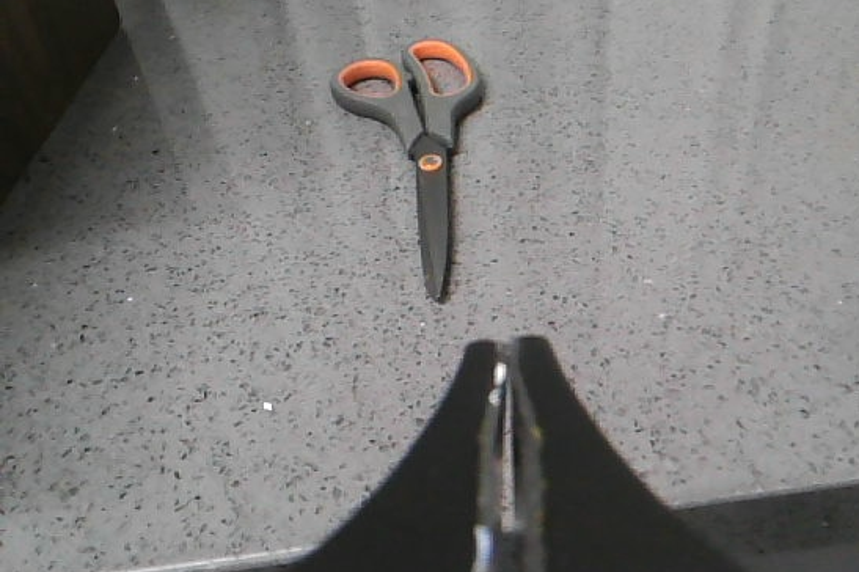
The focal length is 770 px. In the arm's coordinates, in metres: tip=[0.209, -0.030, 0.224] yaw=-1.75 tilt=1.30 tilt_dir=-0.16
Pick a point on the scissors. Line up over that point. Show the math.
Scissors: pixel (424, 113)
Spot straight below the gripper: below the image
Offset right in the image: about -0.047 m
Offset up in the image: about 0.258 m
Image right, in the arm's axes = (cos(yaw), sin(yaw)) = (cos(-1.75), sin(-1.75)) = (-0.178, -0.984)
Image up, in the arm's axes = (-sin(yaw), cos(yaw)) = (0.984, -0.178)
Move = offset right * image right + offset up * image up = -0.047 * (-0.178, -0.984) + 0.258 * (0.984, -0.178) = (0.262, 0.000) m
Goal = tip + move = (0.209, -0.030) + (0.262, 0.000) = (0.471, -0.030) m
Length of the move = sqrt(0.262^2 + 0.000^2) = 0.262 m
Lined up already (within 0.02 m)? 0.262 >= 0.02, so no
